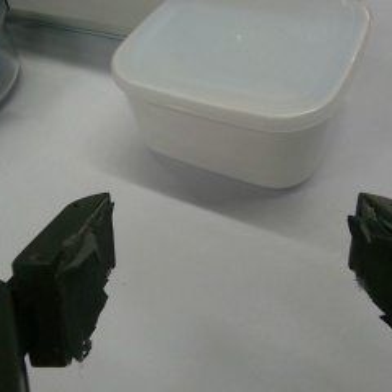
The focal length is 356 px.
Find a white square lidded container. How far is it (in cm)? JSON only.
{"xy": [248, 82], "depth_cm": 17.0}
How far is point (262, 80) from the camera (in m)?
0.169
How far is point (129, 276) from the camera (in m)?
0.189
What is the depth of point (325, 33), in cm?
18.3
